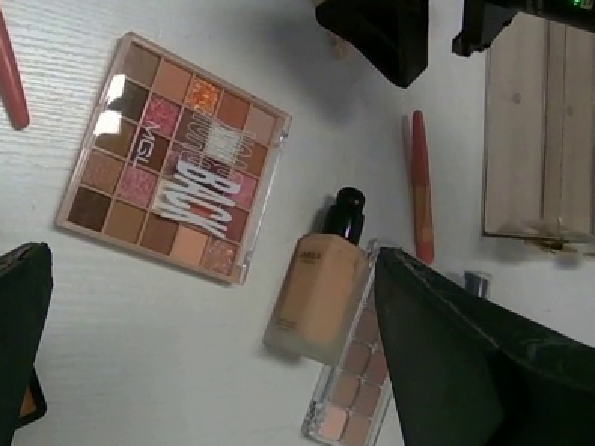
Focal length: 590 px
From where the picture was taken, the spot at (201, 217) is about 31 centimeters away.
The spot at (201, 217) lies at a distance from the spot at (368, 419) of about 18 centimeters.
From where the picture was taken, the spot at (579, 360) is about 8 centimeters away.
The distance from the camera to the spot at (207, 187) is 31 centimeters.
